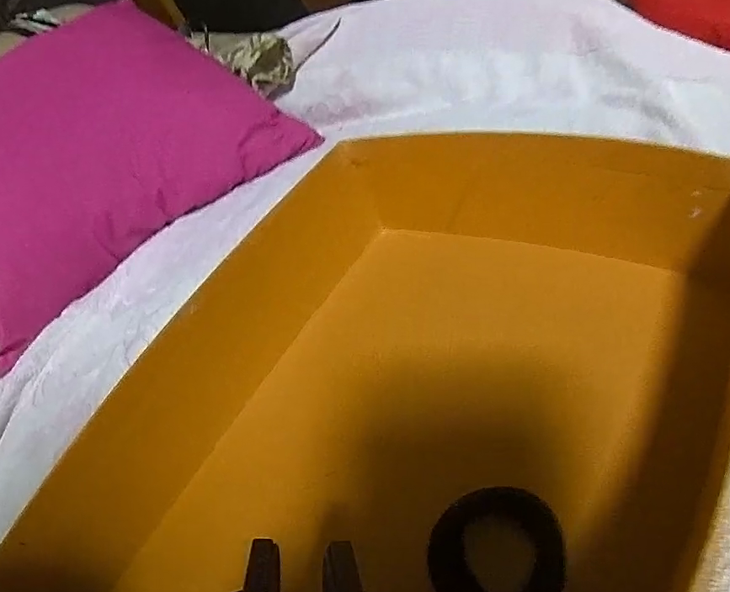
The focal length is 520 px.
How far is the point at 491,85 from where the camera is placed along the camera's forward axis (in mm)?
474

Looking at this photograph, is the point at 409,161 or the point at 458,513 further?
the point at 409,161

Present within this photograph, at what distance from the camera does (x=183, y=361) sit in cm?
20.7

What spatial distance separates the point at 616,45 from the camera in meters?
0.413

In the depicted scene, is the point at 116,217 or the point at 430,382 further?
the point at 116,217

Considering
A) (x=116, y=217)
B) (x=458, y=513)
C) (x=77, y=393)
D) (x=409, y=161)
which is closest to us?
(x=458, y=513)

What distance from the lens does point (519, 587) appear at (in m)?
0.130

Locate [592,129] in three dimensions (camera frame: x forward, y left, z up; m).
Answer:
(0.339, -0.165, 0.127)

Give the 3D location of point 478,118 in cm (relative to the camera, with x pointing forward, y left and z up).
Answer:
(42.6, -10.0, 15.6)

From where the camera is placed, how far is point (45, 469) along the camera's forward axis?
268 mm

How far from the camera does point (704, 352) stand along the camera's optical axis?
0.166 meters

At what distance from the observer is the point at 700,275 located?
188mm

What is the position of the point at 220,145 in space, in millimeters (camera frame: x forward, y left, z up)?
(470, 132, 150)

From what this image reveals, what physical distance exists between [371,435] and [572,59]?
1.388 ft

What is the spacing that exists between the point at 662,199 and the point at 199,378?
0.209 m

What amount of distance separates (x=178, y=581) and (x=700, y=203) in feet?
0.845

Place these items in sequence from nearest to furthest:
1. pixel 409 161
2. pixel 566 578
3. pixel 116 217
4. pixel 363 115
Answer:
pixel 566 578, pixel 409 161, pixel 116 217, pixel 363 115

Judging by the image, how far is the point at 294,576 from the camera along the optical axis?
0.522 feet

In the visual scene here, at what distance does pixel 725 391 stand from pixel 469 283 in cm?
12.5

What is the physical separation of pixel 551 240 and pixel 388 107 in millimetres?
359

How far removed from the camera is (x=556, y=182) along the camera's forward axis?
0.212 m

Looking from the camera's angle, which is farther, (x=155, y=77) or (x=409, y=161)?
(x=155, y=77)

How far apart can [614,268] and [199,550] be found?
216 mm
